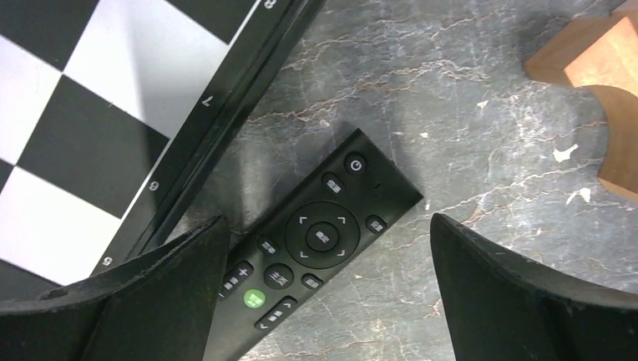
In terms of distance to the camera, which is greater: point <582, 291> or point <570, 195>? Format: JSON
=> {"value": "point <570, 195>"}
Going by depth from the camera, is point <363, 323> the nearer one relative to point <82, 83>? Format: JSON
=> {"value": false}
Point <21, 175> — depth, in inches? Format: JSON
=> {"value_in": 4.7}
